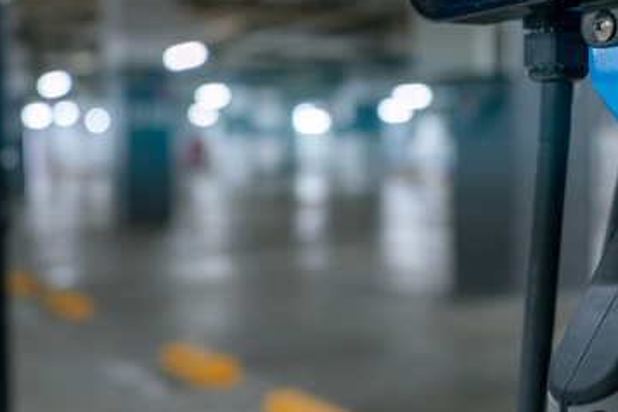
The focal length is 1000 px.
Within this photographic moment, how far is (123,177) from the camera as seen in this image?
15002 millimetres

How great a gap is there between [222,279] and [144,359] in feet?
10.6

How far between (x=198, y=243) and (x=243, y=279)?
337cm

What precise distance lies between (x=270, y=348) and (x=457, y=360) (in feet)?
3.99

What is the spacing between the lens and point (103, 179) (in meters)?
31.9

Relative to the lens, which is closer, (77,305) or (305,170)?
(77,305)

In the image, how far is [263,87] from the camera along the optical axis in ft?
107

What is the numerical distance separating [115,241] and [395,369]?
7.76 m

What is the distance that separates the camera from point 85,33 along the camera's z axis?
2313cm

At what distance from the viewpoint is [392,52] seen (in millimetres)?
24182

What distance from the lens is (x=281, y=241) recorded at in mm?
12615

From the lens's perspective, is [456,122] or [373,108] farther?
[373,108]

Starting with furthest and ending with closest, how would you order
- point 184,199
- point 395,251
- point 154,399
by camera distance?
point 184,199, point 395,251, point 154,399

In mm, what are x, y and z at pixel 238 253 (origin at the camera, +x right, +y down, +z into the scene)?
(-790, 534, 11271)

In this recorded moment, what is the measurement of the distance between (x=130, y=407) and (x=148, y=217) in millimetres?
10073

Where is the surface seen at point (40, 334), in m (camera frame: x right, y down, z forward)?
(-1.78, 0.86, 6.76)

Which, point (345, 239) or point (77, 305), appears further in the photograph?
point (345, 239)

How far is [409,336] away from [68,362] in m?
2.14

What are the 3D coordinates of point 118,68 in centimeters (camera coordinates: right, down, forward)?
(-268, -194, 1434)

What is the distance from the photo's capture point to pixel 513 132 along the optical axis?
25.0 ft

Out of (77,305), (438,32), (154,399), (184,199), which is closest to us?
(154,399)

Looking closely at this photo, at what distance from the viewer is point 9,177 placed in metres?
3.06

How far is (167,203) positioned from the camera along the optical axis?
15.1 metres
